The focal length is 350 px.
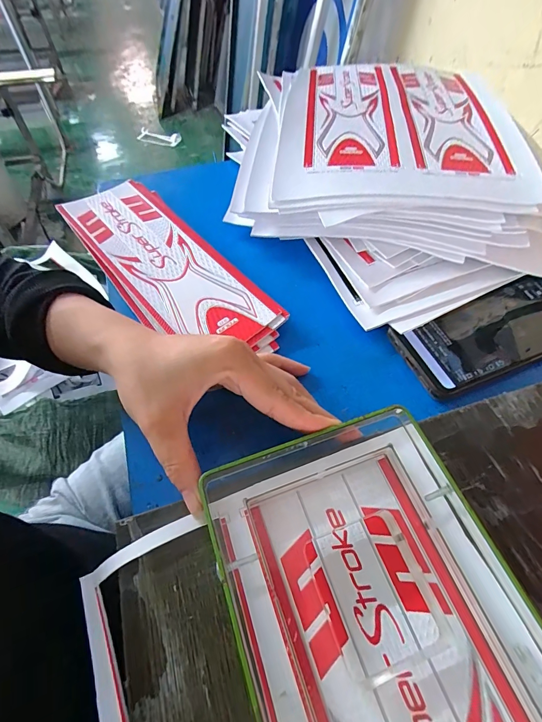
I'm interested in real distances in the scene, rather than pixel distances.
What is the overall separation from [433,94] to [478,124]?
0.085m

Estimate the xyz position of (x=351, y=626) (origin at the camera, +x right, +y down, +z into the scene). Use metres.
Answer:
(0.041, 0.136, 0.181)

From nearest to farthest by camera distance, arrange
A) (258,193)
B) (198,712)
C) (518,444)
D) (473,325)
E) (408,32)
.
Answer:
(198,712)
(518,444)
(473,325)
(258,193)
(408,32)

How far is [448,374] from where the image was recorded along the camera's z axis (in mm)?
279

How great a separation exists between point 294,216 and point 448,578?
299 millimetres

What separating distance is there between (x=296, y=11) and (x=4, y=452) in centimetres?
202.5

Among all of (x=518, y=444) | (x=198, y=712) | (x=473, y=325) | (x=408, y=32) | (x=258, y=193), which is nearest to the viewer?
(x=198, y=712)

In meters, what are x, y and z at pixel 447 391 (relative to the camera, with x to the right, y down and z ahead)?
(0.135, 0.024, 0.272)

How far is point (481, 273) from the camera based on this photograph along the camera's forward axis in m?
0.320

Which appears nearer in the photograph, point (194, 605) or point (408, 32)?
point (194, 605)

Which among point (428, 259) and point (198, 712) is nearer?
point (198, 712)

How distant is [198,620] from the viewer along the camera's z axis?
7.23 inches

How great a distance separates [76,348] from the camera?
247mm

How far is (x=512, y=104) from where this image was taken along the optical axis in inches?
35.48

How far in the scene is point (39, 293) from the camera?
0.267 m

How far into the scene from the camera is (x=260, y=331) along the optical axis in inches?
11.74

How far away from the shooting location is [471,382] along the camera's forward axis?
0.274 metres

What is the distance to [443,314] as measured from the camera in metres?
0.307

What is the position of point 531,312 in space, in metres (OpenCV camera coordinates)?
(0.232, -0.043, 0.317)

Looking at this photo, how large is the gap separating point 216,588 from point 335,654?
66mm

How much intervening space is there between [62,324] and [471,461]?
0.294 metres

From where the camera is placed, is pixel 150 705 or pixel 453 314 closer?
pixel 150 705

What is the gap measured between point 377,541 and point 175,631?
0.383ft
